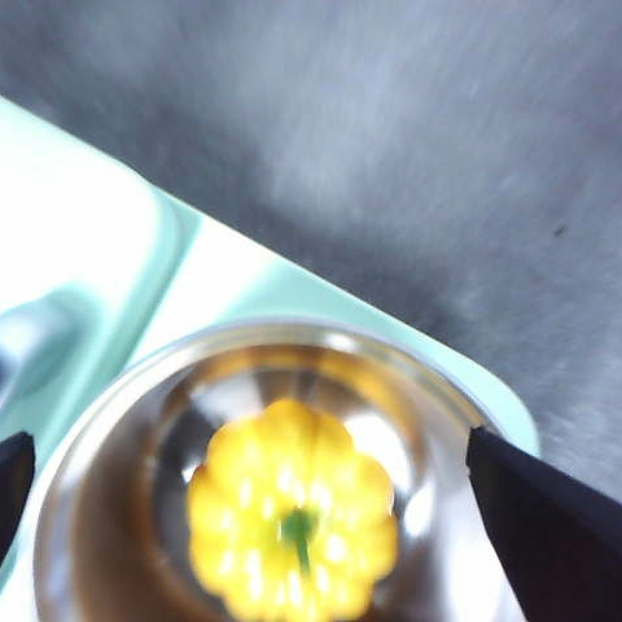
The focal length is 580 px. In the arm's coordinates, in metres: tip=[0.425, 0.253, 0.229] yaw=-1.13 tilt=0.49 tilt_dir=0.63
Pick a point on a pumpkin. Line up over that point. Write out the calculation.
Pumpkin: at (292, 509)
Spot straight below the gripper: (275, 416)
Error right in the image ~ 0.007 m
Error up in the image ~ -0.031 m
Image right, in the arm's axes = (cos(yaw), sin(yaw)) = (cos(-1.13), sin(-1.13)) = (0.427, -0.904)
Image up, in the arm's axes = (-sin(yaw), cos(yaw)) = (0.904, 0.427)
Move = error right * image right + error up * image up = 0.007 * (0.427, -0.904) + (-0.031) * (0.904, 0.427) = (-0.025, -0.020) m
New position = tip + move = (0.425, 0.253) + (-0.025, -0.020) = (0.400, 0.233) m
Length of the move = sqrt((-0.025)**2 + (-0.020)**2) = 0.032 m
Lined up to begin with (within 0.02 m)? 0.032 >= 0.02, so no
